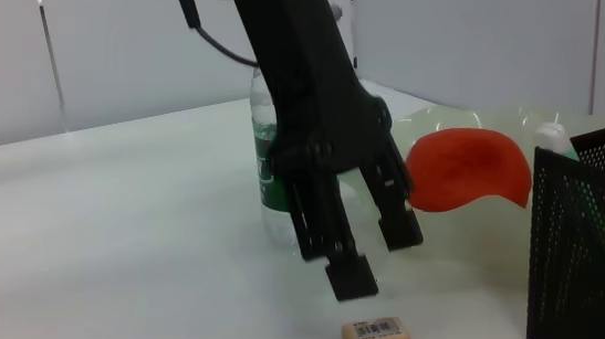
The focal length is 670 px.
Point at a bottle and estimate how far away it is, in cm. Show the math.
Location: (273, 193)
Opposite edges: (253, 73), (282, 245)
Size in the image = √((282 - 253)² + (245 - 73)²) = 174 px
Physical size ≈ 12.9 cm
Distance from the camera = focal length × physical size / size in the image = 670 × 12.9 / 174 = 49.7 cm
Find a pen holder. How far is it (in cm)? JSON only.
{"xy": [575, 287], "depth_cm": 32.0}
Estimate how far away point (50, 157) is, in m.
0.742
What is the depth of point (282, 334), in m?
0.388
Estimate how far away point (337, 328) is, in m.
0.389
